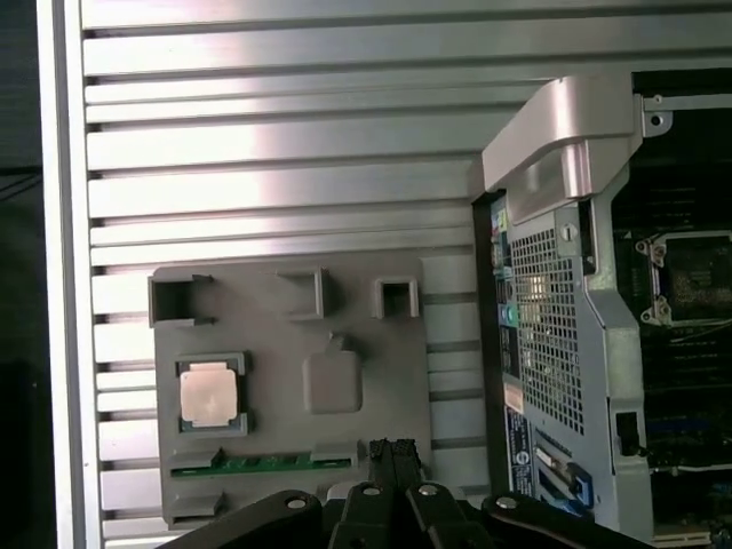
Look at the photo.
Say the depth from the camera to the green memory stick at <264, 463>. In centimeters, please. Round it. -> I'd estimate 35 cm.
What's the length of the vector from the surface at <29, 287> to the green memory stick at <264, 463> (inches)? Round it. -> It's about 47 in.
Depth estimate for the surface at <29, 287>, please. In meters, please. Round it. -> 1.20 m.
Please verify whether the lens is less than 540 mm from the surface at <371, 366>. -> Yes.
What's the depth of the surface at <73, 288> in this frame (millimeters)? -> Depth: 375 mm.
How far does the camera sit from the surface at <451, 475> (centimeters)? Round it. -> It's about 37 cm away.
